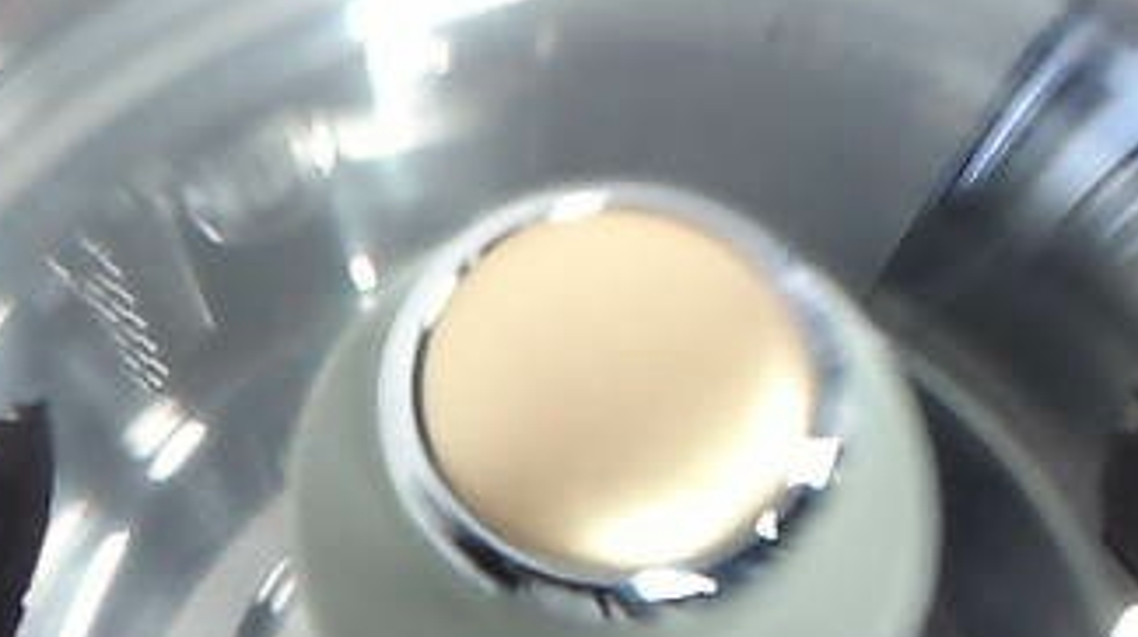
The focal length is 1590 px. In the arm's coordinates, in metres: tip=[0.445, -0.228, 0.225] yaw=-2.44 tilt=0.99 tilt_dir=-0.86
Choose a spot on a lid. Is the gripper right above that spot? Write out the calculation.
Lid: pixel (131, 211)
Where the gripper would land: (594, 554)
Gap right in the picture ≈ -0.071 m
Gap up in the picture ≈ 0.076 m
Picture right, in the arm's axes = (cos(yaw), sin(yaw)) = (cos(-2.44), sin(-2.44)) = (-0.764, -0.645)
Picture up, in the arm's axes = (-sin(yaw), cos(yaw)) = (0.645, -0.764)
Move = gap right × picture right + gap up × picture up = -0.071 × (-0.764, -0.645) + 0.076 × (0.645, -0.764) = (0.103, -0.012) m
Target = tip + move = (0.445, -0.228) + (0.103, -0.012) = (0.548, -0.240) m
Length of the move = √(0.103² + (-0.012)²) = 0.104 m
Lined up (within 0.02 m)? 0.104 ≥ 0.02, so no
